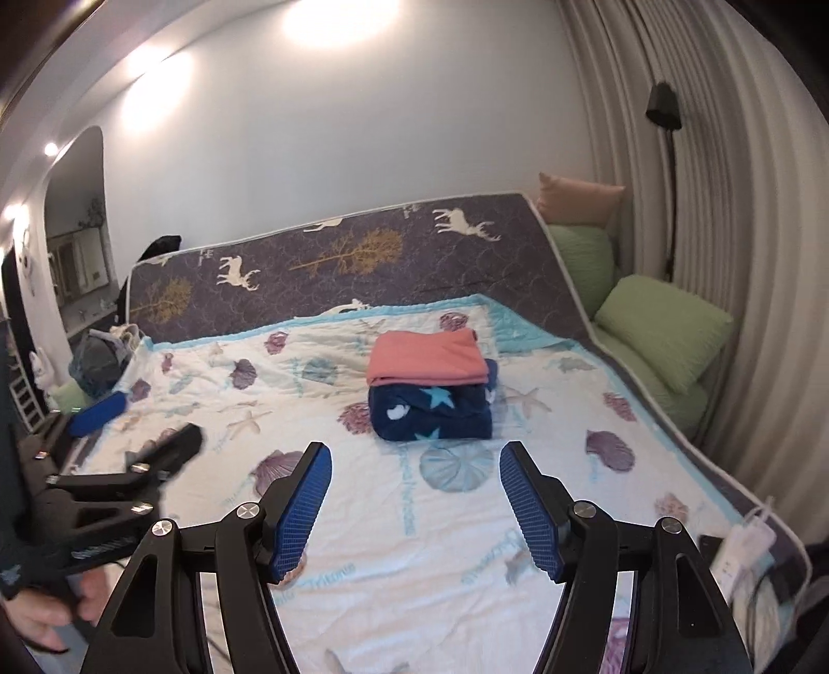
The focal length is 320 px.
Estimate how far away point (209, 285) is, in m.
1.085
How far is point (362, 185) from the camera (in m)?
1.195
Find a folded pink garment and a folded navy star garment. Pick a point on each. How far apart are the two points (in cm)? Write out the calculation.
Folded pink garment: at (428, 357), depth ≈ 49.5 cm
Folded navy star garment: at (433, 412), depth ≈ 44.9 cm
Gap across the image ≈ 7.9 cm
Depth gap = 49.5 - 44.9 = 4.6 cm
Distance = sqrt(gap across the image^2 + depth gap^2) = sqrt(7.9^2 + 4.6^2) = 9.1 cm
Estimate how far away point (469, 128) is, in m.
1.116
